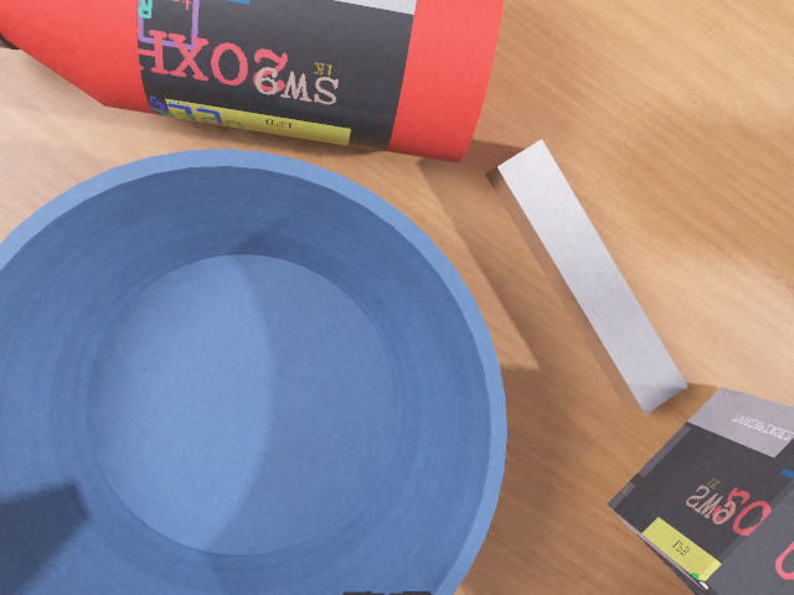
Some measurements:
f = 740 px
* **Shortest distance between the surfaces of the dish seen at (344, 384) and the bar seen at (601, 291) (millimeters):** 30 mm
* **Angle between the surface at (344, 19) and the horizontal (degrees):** 14°
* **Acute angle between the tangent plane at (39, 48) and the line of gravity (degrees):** 22°
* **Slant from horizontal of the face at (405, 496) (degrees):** 63°
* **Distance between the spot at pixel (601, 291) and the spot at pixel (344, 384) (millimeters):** 62 mm
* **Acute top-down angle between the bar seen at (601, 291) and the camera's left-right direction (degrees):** 58°
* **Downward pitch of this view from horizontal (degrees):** 84°
